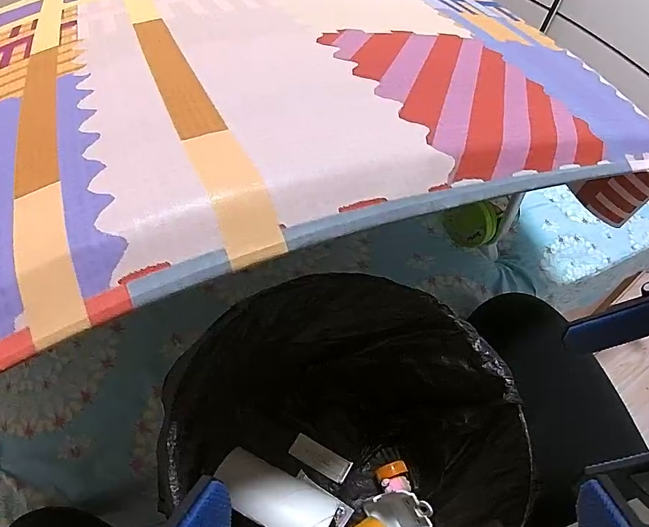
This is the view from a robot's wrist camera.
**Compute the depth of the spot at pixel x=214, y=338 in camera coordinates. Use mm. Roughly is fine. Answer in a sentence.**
The estimated depth of the spot at pixel x=214, y=338 from the camera is 255 mm.

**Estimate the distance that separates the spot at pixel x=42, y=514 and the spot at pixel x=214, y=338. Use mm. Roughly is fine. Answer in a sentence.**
The 3D distance between the spot at pixel x=42, y=514 and the spot at pixel x=214, y=338 comes to 214 mm.

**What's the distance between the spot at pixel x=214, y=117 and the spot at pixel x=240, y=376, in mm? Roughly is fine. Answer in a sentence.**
The segment joining the spot at pixel x=214, y=117 and the spot at pixel x=240, y=376 has a length of 186 mm.

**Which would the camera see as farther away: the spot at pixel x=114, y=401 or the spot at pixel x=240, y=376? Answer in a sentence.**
Of the spot at pixel x=114, y=401 and the spot at pixel x=240, y=376, the one with the larger depth is the spot at pixel x=114, y=401.

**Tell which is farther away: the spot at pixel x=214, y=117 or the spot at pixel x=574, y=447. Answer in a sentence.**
As for the spot at pixel x=214, y=117 and the spot at pixel x=574, y=447, the farther away is the spot at pixel x=574, y=447.

